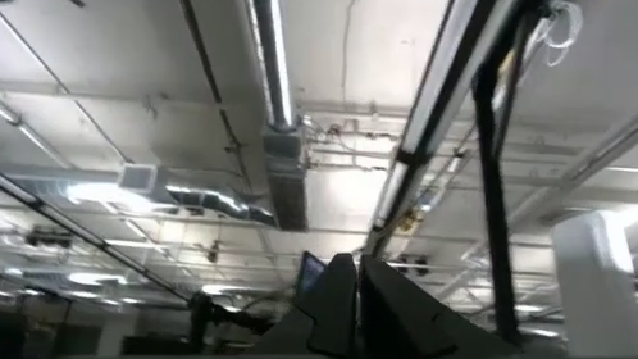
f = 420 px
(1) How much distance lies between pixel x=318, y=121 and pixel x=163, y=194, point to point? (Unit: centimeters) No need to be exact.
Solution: Roughly 161 centimeters in a straight line.
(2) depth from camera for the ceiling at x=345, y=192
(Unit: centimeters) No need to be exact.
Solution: About 400 centimeters.
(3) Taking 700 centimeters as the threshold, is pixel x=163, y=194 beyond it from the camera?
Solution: no
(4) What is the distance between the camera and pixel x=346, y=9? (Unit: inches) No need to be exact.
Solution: About 94 inches from the camera.
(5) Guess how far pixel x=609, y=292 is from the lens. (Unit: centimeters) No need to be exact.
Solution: About 347 centimeters.
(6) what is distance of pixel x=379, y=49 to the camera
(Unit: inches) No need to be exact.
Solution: Roughly 103 inches from the viewpoint.
